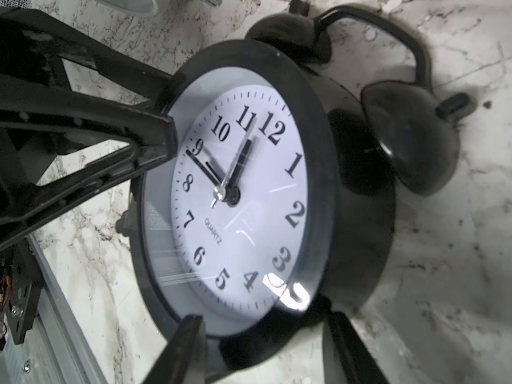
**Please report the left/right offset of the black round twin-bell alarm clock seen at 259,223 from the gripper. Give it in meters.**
0.002 m to the left

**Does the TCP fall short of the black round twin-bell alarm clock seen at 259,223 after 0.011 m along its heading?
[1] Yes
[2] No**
1

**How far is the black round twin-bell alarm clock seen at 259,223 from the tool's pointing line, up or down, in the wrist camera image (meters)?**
0.018 m up

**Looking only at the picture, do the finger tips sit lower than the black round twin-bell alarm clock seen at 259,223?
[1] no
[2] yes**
2

